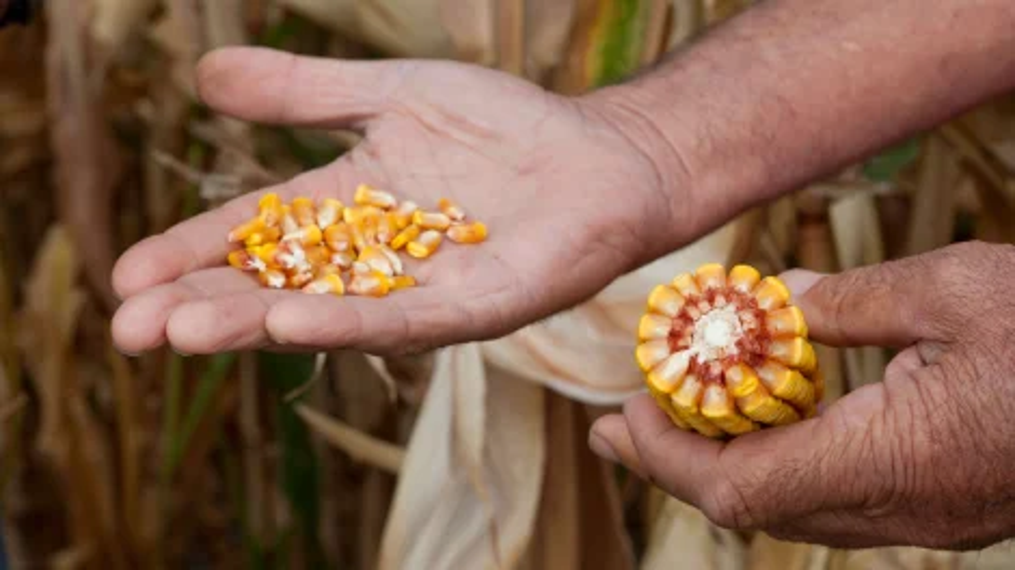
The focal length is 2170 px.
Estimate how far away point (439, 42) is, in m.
0.789
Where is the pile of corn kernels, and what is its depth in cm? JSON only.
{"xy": [344, 242], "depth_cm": 68.3}
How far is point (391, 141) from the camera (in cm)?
72.1
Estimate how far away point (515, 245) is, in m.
0.678
